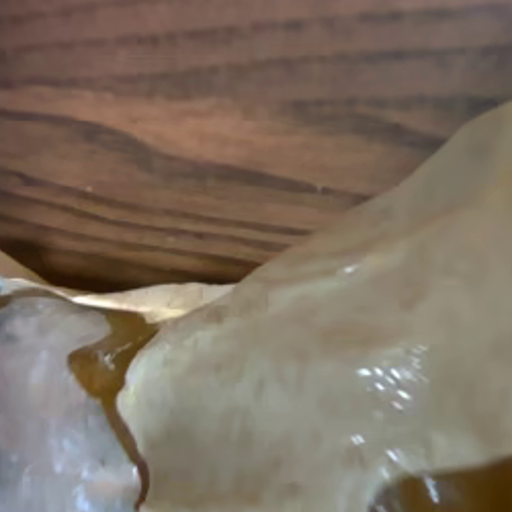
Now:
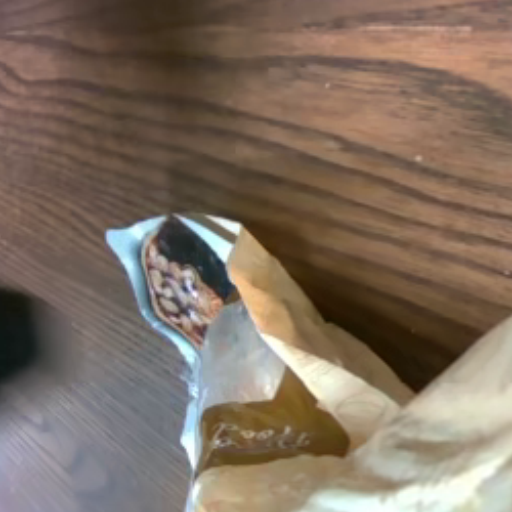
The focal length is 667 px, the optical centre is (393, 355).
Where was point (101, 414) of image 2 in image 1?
out of view
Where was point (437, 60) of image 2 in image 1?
[90, 115]
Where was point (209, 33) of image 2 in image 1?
out of view
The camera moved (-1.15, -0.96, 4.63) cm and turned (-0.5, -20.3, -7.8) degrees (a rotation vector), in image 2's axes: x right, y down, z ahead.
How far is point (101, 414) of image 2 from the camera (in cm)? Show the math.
Same point in image 1: out of view, so can't triangulate
Depth by eye ≈ 25.9 cm
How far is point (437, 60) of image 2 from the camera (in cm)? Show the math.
Same point in image 1: (90, 115)
Lens distortion: small
Corrected for the turn = (90, 115) rotated by (0.5, 20.3, 7.8) degrees = (376, 107)
Parallax in x = 376 − 437 = -61 px
Pixels from centre = 376 − 393 = -17 px
Depth = (focal length × move right − pixels from centre × move ahead) ÷ parallax = (667 × (-1.15) − (-17) × 4.63) ÷ (-61) = (-767.05 − (-78.71)) ÷ (-61) = -688.34 ÷ (-61) = 11.3 cm
